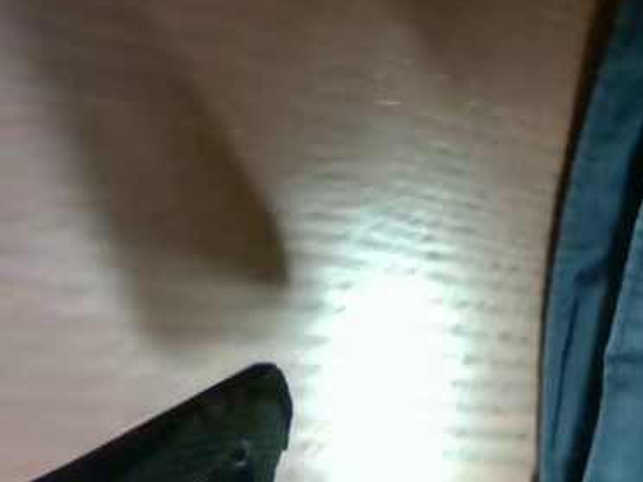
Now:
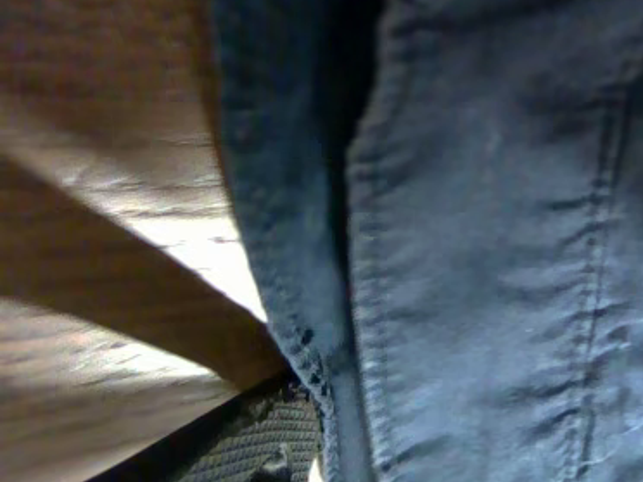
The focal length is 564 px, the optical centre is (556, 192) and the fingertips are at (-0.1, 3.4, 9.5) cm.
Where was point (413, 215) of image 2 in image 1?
out of view
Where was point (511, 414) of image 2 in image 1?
out of view
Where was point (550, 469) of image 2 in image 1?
out of view
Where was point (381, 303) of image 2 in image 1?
out of view
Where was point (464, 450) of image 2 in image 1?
out of view
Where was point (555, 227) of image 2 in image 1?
out of view
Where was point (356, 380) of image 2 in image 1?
[613, 282]
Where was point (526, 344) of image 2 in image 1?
out of view
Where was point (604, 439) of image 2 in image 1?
out of view
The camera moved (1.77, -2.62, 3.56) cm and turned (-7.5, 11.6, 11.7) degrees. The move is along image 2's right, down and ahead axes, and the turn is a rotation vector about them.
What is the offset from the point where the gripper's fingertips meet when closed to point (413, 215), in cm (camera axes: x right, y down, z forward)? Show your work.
Match in image 1: out of view, so can't triangulate
Depth ~ 8.0 cm
Right of the camera = (x - centre x) * depth / focal length = (413 - 556) * 8.0 / 564 = -2.0 cm
Down from the camera = (y - centre y) * depth / focal length = (215 - 192) * 8.0 / 564 = 0.3 cm
Offset = (right, down, depth) - fingertips = (-2.0, 0.3, 8.0) - (-0.1, 3.4, 9.5) = (-1.9, -3.1, -1.5) cm
Between the fingers? no
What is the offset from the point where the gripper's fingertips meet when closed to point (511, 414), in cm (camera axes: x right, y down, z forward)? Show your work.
Match in image 1: out of view, so can't triangulate
Depth ~ 10.7 cm
Right of the camera = (x - centre x) * depth / focal length = (511 - 556) * 10.7 / 564 = -0.9 cm
Down from the camera = (y - centre y) * depth / focal length = (414 - 192) * 10.7 / 564 = 4.2 cm
Offset = (right, down, depth) - fingertips = (-0.9, 4.2, 10.7) - (-0.1, 3.4, 9.5) = (-0.8, 0.8, 1.2) cm
Between the fingers? maybe
